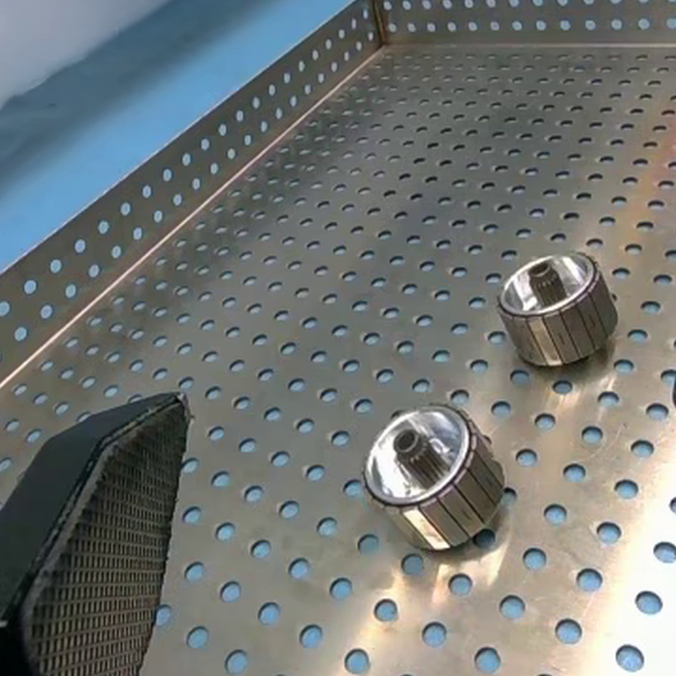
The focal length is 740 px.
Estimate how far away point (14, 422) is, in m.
0.317
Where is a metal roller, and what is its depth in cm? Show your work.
Location: (558, 311)
Endpoints: (507, 331), (607, 288)
Apparent size = sqrt((607 - 507)^2 + (331 - 288)^2) = 109 px
Real size: about 3.7 cm
Depth = focal length * real size / apparent size = 740 * 3.7 / 109 = 25.1 cm
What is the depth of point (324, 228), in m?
0.363
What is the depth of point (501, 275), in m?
0.303
